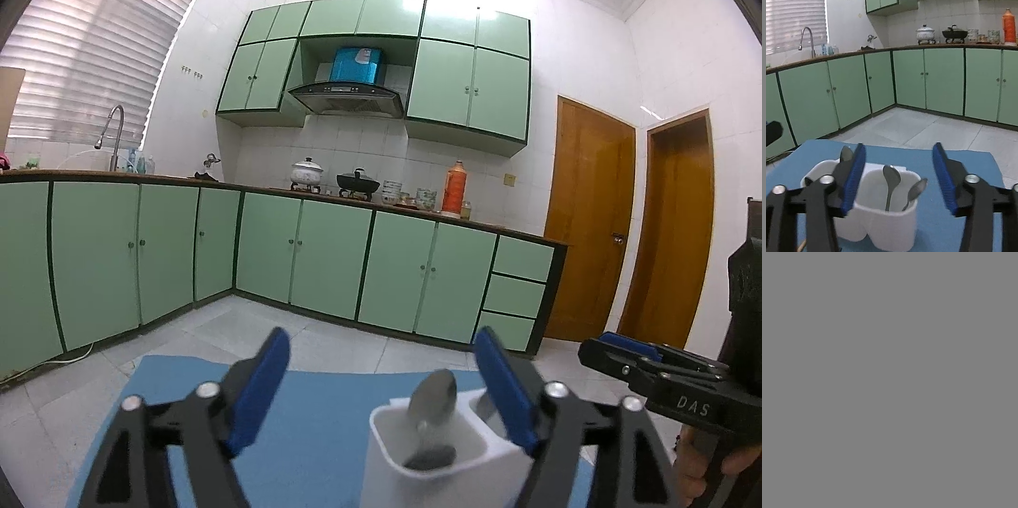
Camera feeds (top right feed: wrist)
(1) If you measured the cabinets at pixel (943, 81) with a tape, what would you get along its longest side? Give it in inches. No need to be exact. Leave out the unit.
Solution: 27
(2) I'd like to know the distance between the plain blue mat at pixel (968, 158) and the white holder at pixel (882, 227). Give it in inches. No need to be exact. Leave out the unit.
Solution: 12
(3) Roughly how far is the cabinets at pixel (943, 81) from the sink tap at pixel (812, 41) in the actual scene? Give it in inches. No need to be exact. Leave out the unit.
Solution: 59
